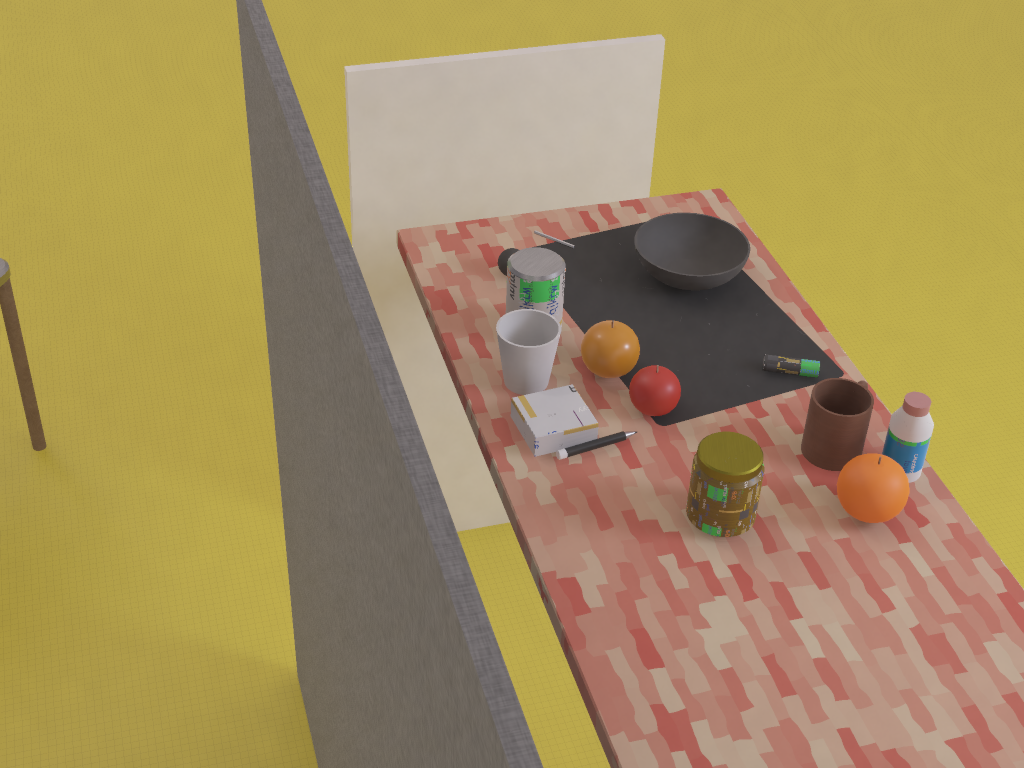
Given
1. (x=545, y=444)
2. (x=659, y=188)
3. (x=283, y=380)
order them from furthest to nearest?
1. (x=659, y=188)
2. (x=283, y=380)
3. (x=545, y=444)

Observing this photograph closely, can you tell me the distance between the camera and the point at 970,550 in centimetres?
165.3

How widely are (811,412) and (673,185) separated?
2.387 metres

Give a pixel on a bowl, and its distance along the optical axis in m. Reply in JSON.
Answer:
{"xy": [691, 250], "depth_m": 2.096}

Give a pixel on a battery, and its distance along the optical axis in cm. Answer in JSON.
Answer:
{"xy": [791, 365], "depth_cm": 187.9}

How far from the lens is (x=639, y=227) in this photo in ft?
6.758

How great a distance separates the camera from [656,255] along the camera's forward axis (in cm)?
207.8

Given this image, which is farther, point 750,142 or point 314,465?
point 750,142

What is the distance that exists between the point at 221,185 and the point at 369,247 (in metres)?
1.604

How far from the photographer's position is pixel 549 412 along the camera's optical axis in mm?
1771

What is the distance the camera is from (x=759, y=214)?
394.2 centimetres

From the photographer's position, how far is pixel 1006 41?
4.818 meters

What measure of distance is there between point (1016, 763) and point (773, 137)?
3.053 metres

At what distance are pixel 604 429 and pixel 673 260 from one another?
0.383 meters

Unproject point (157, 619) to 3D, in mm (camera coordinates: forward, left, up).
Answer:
(2764, 661, -439)

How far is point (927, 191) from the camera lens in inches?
159.90

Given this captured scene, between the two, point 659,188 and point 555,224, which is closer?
point 555,224

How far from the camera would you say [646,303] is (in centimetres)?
200.6

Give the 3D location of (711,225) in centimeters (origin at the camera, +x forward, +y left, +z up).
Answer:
(209.1, -28.1, 22.4)
